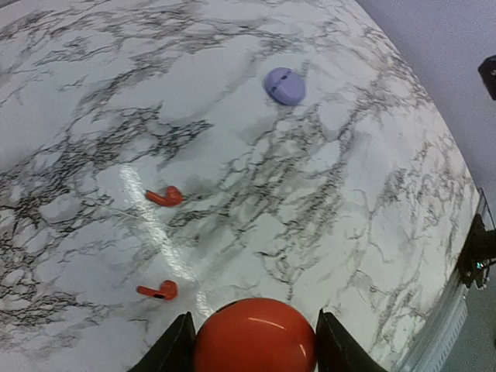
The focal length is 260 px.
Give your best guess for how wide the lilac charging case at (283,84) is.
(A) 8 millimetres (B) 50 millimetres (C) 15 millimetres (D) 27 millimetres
B
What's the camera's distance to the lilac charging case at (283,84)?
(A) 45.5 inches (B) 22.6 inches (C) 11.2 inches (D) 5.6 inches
C
